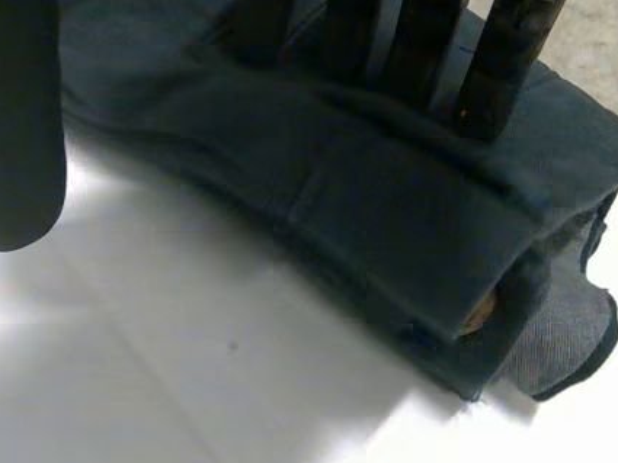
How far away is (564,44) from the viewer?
0.549 m

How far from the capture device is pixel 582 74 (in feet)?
1.799

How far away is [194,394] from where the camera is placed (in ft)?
0.398

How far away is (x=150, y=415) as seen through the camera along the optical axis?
113 mm

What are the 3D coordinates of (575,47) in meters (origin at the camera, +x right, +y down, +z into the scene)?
(0.249, -0.174, 0.546)

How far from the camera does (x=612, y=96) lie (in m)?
0.539

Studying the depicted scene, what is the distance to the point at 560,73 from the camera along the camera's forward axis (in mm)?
558

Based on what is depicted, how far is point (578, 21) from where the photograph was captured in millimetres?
538

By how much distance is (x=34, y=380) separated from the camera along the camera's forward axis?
4.19 inches

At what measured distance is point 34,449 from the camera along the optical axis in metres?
0.099
